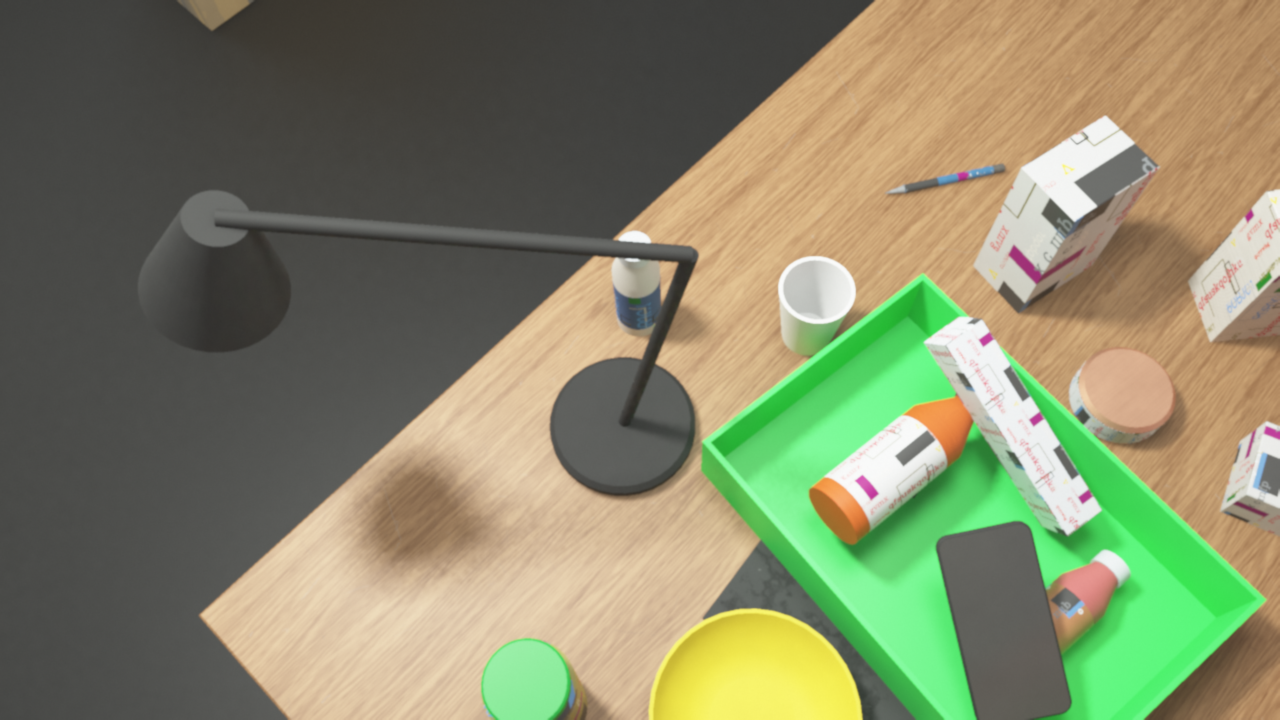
- the jar at (532, 683)/the cup at (814, 300) farther from lens: The cup.
- the phone at (1003, 623) camera range: 0.845 metres.
- nearest pick (the surface at (34, 542), the bottle at (891, 468)): The bottle at (891, 468).
- estimated depth of the surface at (313, 530): 0.971 metres.
- the surface at (141, 158) z-depth: 2.131 metres.
- real distance the surface at (34, 542) to the phone at (1003, 623): 1.619 metres.
- the surface at (1128, 123) z-depth: 1.130 metres.
